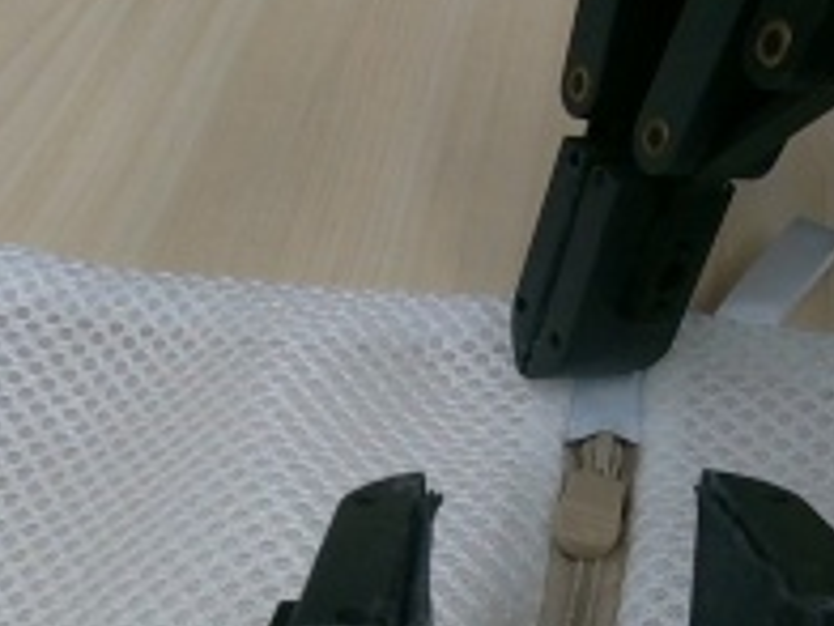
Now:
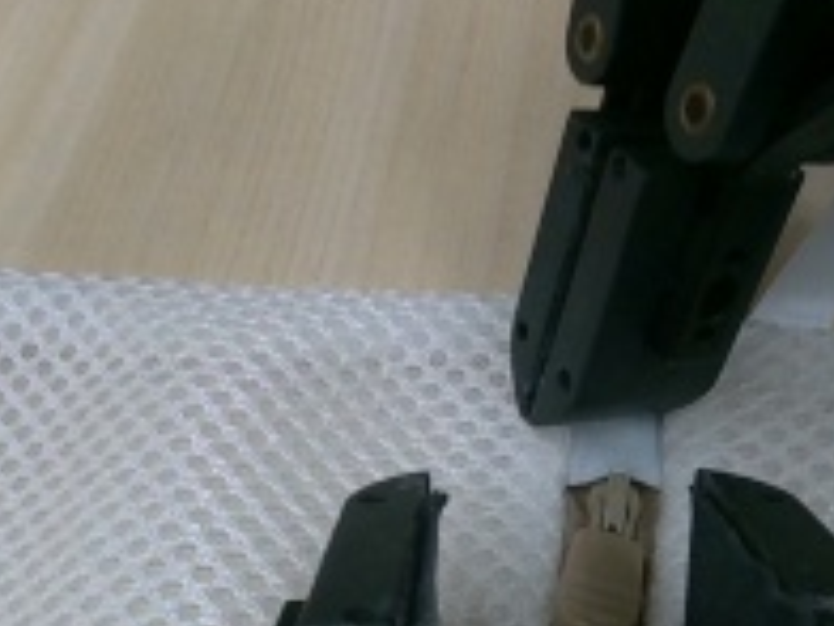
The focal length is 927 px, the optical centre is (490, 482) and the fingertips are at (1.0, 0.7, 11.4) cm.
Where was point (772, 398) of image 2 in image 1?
[728, 373]
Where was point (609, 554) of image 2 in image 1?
[597, 487]
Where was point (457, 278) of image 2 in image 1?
[484, 285]
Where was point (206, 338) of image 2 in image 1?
[288, 324]
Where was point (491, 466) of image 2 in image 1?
[508, 424]
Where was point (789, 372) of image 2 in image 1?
[741, 354]
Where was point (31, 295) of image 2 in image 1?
[149, 289]
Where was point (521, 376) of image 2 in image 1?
[520, 340]
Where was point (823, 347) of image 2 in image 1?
[769, 337]
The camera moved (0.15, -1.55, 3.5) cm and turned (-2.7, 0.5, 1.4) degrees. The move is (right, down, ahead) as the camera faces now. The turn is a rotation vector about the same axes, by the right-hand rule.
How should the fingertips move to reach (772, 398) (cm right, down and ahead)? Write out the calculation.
In image 1: (728, 373)
Lens distortion: small
Corrected for the turn = (728, 373) rotated by (2.7, -0.5, -1.4) degrees = (718, 323)
Disparity in y = 323 - 398 = -75 px
Pixels from centre = 323 - 482 = -159 px
Depth = (focal length · move down - pixels from centre · move ahead) / disparity = (927 · (-1.55) - (-159) · 3.5) / (-75) = (-1436.85 - (-556.5)) / (-75) = -880.35 / (-75) = 11.7 cm
Right of the camera = (x - centre x) · depth / focal length = (772 - 490) · 11.7 / 927 = 3.6 cm
Down from the camera = (y - centre y) · depth / focal length = (398 - 482) · 11.7 / 927 = -1.1 cm
Offset = (right, down, depth) - fingertips = (3.6, -1.1, 11.7) - (1.0, 0.7, 11.4) = (2.6, -1.8, 0.3) cm
Between the fingers? maybe
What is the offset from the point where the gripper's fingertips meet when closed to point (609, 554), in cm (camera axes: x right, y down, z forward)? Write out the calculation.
In image 1: (597, 487)
Lens distortion: small
Corrected for the turn = (597, 487) rotated by (2.7, -0.5, -1.4) degrees = (588, 441)
Disparity in y = 441 - 554 = -113 px
Pixels from centre = 441 - 482 = -41 px
Depth = (focal length · move down - pixels from centre · move ahead) / disparity = (927 · (-1.55) - (-41) · 3.5) / (-113) = (-1436.85 - (-143.5)) / (-113) = -1293.35 / (-113) = 11.4 cm
Right of the camera = (x - centre x) · depth / focal length = (609 - 490) · 11.4 / 927 = 1.5 cm
Down from the camera = (y - centre y) · depth / focal length = (554 - 482) · 11.4 / 927 = 0.9 cm
Offset = (right, down, depth) - fingertips = (1.5, 0.9, 11.4) - (1.0, 0.7, 11.4) = (0.5, 0.2, 0.0) cm
Between the fingers? yes
